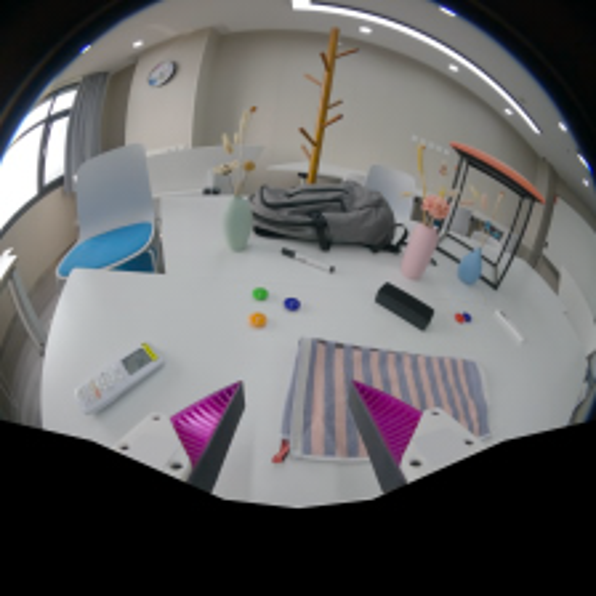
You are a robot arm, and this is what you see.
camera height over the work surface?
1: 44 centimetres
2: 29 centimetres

2: 29 centimetres

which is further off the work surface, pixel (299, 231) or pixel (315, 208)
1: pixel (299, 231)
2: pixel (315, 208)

2: pixel (315, 208)

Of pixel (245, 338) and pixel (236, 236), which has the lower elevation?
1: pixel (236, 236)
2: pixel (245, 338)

2: pixel (245, 338)

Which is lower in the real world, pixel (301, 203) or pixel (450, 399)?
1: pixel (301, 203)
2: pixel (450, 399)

2: pixel (450, 399)

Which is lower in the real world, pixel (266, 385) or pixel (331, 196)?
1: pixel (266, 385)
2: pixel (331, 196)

1: pixel (266, 385)

